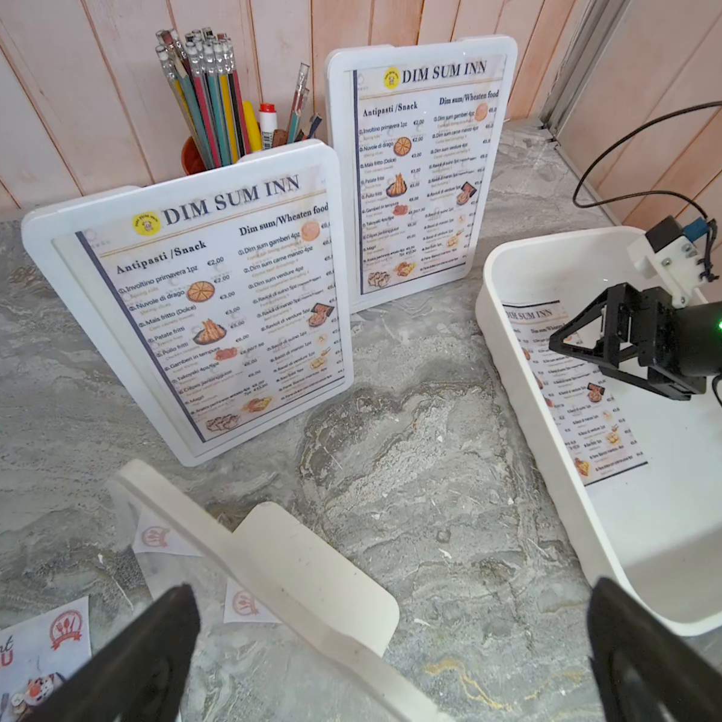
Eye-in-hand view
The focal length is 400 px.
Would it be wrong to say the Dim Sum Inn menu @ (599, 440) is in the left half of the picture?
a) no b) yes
b) yes
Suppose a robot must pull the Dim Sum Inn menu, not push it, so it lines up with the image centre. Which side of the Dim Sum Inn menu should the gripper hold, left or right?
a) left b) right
a) left
